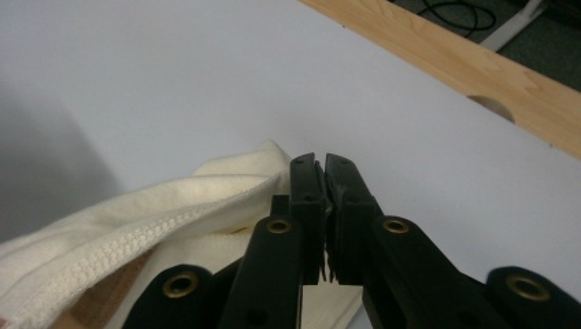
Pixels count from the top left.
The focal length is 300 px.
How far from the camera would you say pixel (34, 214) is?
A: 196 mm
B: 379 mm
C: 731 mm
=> A
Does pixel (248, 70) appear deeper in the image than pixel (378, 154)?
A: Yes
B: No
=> A
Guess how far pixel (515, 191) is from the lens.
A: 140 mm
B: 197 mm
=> B
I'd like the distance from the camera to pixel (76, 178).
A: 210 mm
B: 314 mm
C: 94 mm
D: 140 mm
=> A
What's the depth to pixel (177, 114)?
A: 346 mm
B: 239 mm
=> B
